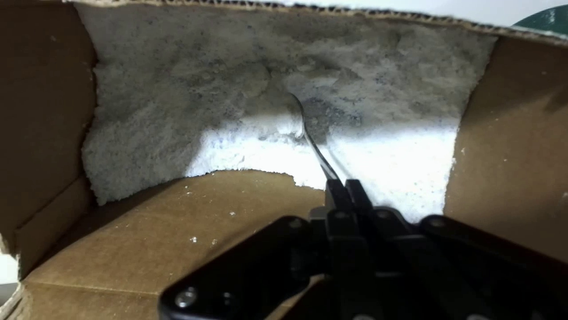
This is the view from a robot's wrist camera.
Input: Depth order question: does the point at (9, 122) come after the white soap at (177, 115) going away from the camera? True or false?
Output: False
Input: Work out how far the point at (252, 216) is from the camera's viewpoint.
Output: Approximately 10.7 inches
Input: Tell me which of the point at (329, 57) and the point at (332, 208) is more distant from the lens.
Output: The point at (329, 57)
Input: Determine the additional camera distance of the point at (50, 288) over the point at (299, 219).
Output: Approximately 2.8 inches
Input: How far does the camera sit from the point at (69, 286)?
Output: Approximately 7.7 inches
